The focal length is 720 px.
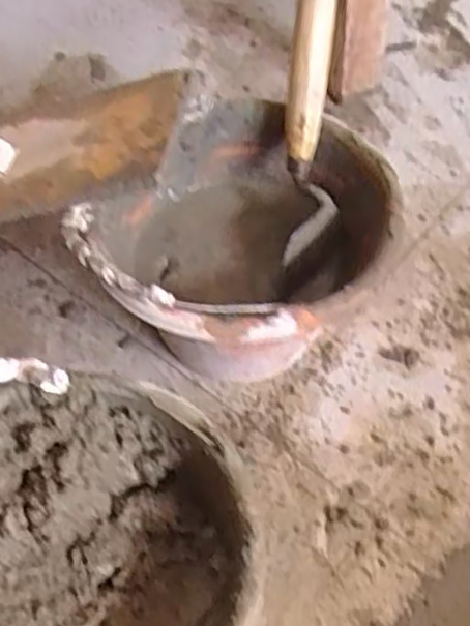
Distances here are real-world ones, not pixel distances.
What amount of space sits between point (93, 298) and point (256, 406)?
21.3cm

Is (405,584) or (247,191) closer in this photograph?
(405,584)

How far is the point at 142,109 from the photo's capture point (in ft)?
2.073

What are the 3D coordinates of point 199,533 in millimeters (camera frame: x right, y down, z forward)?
(-26, 163, 512)

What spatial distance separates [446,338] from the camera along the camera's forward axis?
0.751 metres

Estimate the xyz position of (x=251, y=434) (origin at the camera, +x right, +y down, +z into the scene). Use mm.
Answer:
(15, 119, 685)

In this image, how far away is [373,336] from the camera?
74.9 centimetres

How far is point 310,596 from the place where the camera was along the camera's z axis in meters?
0.600

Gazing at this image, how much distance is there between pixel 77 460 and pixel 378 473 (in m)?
0.302

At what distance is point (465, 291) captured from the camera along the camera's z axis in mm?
782

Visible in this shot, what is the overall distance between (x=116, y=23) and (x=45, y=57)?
0.103 m

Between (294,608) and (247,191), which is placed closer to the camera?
(294,608)

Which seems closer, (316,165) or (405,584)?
(405,584)

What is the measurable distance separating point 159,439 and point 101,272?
136mm

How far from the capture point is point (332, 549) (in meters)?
0.623

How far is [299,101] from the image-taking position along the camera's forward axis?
635mm

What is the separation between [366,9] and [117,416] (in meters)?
0.555

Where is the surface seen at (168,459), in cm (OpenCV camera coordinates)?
(-5.0, 11.2, 53.1)

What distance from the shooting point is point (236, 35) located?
969mm

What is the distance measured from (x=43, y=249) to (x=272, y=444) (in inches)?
12.70

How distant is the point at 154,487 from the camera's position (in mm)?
540
